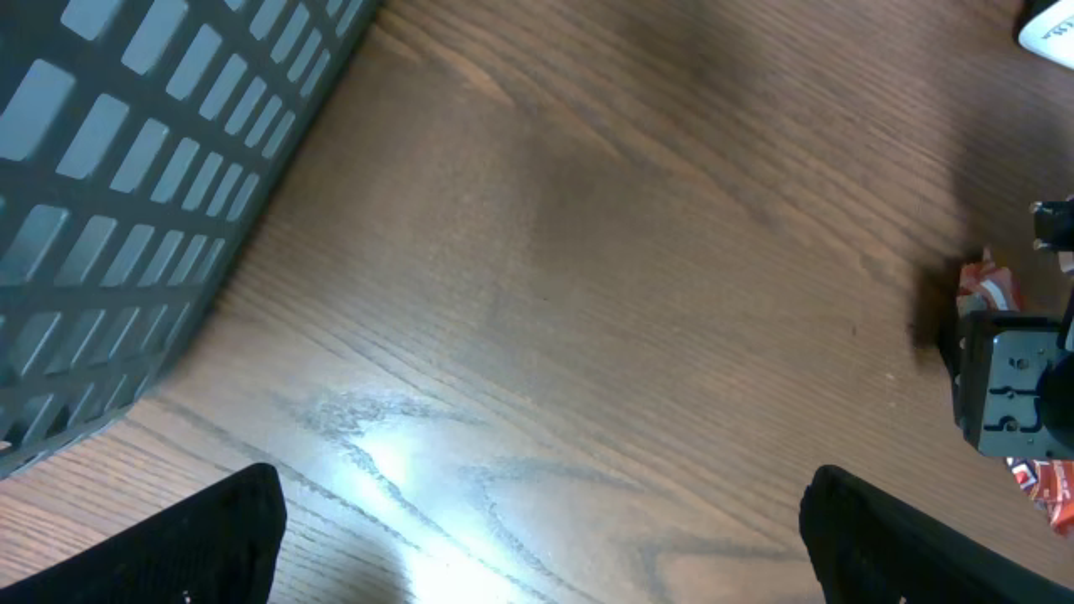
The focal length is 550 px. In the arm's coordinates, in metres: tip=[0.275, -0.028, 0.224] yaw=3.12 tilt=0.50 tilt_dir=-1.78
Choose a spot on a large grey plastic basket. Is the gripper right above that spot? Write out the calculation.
Large grey plastic basket: pixel (161, 91)
Spot straight below the gripper: (499, 371)
Gap right in the picture ≈ -0.115 m
Gap up in the picture ≈ 0.105 m
Picture right, in the arm's axes = (cos(yaw), sin(yaw)) = (cos(3.12), sin(3.12)) = (-1.000, 0.022)
Picture up, in the arm's axes = (-sin(yaw), cos(yaw)) = (-0.022, -1.000)
Move = gap right · picture right + gap up · picture up = -0.115 · (-1.000, 0.022) + 0.105 · (-0.022, -1.000) = (0.113, -0.108) m
New position = tip + move = (0.275, -0.028) + (0.113, -0.108) = (0.388, -0.136) m
Length of the move = √(0.113² + (-0.108)²) = 0.156 m
Lined up (within 0.02 m)? 0.156 ≥ 0.02, so no
